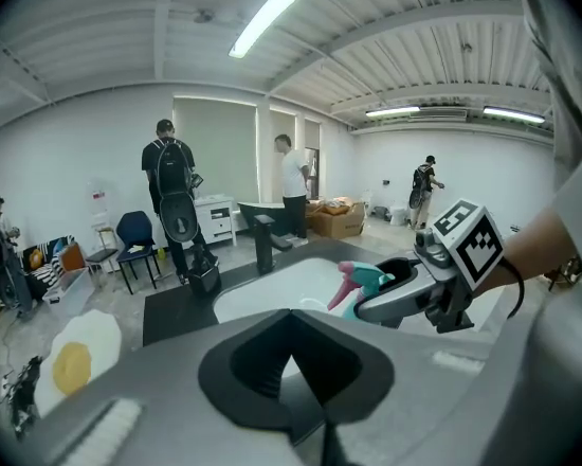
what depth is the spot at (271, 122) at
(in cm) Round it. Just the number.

284

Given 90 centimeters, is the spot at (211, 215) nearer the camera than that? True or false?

False.

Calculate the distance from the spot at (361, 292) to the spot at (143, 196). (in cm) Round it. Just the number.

282

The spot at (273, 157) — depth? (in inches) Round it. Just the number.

120

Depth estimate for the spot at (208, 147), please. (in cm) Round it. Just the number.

233

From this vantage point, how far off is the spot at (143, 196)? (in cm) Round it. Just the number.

179

